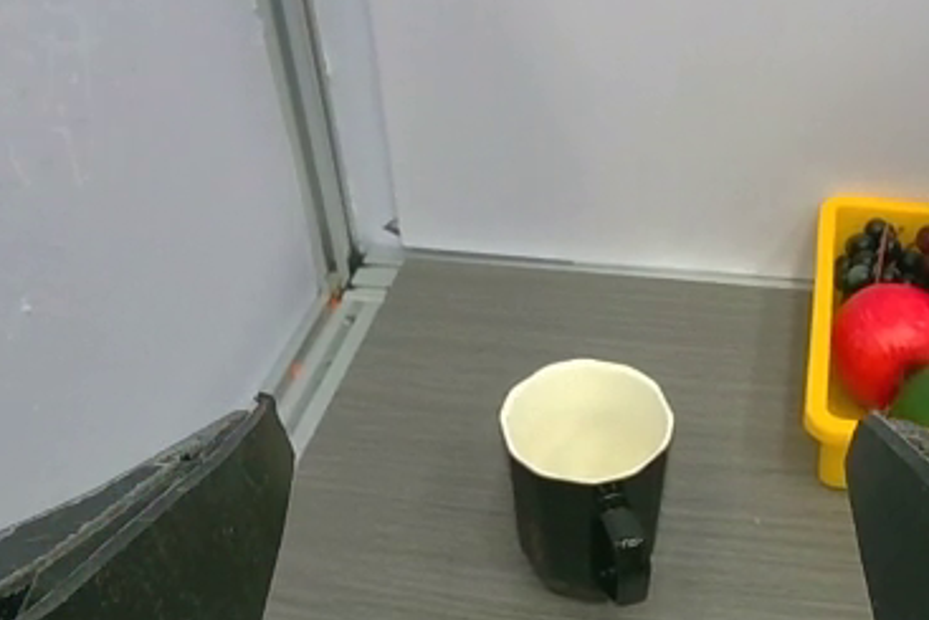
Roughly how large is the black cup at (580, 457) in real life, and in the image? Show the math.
Physical span ≈ 12.1 cm
Edge pixels: (561, 592), (595, 360)
Span in the image = √((595 − 561)² + (592 − 360)²) = 234 px
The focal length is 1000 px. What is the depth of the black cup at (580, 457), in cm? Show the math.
Depth = focal length × physical span ÷ span in the image = 1000 × 12.1 ÷ 234 = 51.7 cm
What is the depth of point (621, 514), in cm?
44.6
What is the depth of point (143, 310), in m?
0.56
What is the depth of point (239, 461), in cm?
12.7
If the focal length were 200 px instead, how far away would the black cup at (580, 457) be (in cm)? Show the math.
Depth = focal length × physical span ÷ span in the image = 200 × 12.1 ÷ 234 = 10.3 cm
